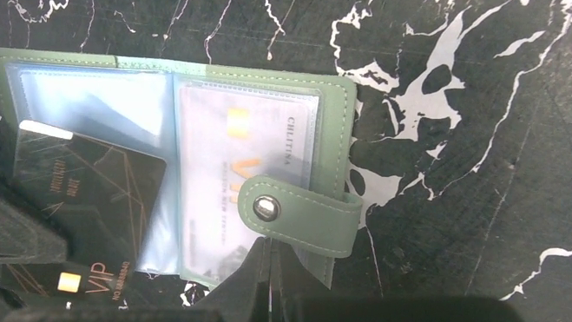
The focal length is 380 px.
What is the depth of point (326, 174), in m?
0.14
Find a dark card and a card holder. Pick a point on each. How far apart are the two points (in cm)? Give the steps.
Dark card: pixel (90, 180), depth ≈ 15.2 cm
Card holder: pixel (315, 95), depth ≈ 13.3 cm
Difference across the image ≈ 9.4 cm
Depth difference = 15.2 − 13.3 = 1.9 cm
Total distance = √(difference across the image² + depth difference²) = √(9.4² + 1.9²) = 9.6 cm
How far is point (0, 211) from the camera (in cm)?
14.2
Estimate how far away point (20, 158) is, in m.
0.14
